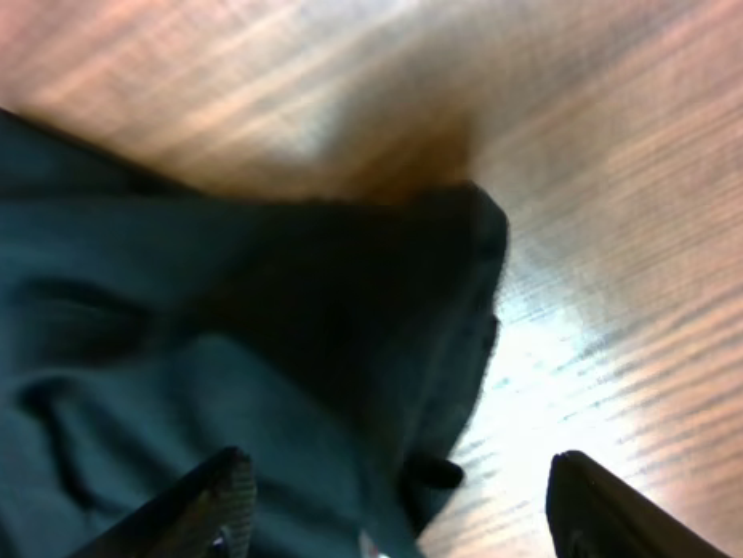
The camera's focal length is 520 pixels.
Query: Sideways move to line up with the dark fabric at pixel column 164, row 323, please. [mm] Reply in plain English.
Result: Estimate: 85mm left.
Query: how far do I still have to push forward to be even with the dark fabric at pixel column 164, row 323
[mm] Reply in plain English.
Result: About 91mm, forward only.
